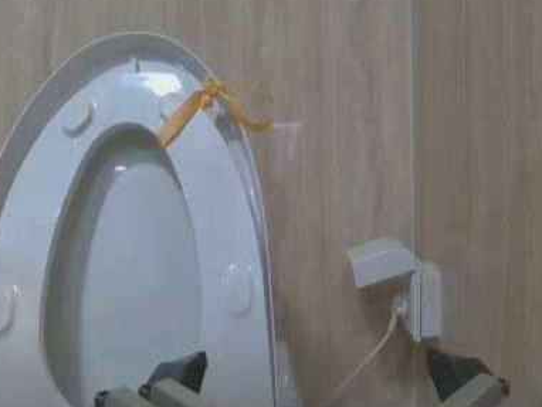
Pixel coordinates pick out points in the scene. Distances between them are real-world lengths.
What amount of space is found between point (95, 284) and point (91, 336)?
55 millimetres

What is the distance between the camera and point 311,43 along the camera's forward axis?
916 millimetres

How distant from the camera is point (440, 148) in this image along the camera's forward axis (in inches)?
30.84

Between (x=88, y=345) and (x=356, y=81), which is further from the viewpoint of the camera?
(x=356, y=81)

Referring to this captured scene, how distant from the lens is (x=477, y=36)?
64.0 cm

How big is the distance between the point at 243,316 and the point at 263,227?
0.286 ft

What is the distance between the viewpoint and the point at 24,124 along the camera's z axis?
629mm

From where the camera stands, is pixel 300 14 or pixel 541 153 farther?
pixel 300 14

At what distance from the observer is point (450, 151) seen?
2.410ft

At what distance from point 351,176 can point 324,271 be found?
15.7 cm

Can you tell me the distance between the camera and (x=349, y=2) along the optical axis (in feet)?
3.00

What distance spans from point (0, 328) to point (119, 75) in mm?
285

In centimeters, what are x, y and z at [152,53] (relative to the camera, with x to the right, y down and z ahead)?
(-16.3, -15.8, 66.0)

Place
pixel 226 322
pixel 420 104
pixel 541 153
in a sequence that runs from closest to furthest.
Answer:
pixel 541 153
pixel 226 322
pixel 420 104

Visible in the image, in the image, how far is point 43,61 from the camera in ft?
3.01

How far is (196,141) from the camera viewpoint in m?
0.62

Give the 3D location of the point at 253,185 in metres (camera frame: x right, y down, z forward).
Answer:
(-0.021, -0.018, 0.601)

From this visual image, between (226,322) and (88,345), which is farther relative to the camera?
(88,345)

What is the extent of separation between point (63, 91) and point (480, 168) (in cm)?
58.4

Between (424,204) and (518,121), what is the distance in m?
0.34

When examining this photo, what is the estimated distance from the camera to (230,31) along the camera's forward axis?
0.92m

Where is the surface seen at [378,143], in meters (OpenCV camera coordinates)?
(0.222, -0.091, 0.927)

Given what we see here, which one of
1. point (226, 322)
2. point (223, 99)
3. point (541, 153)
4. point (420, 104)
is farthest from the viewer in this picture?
point (420, 104)
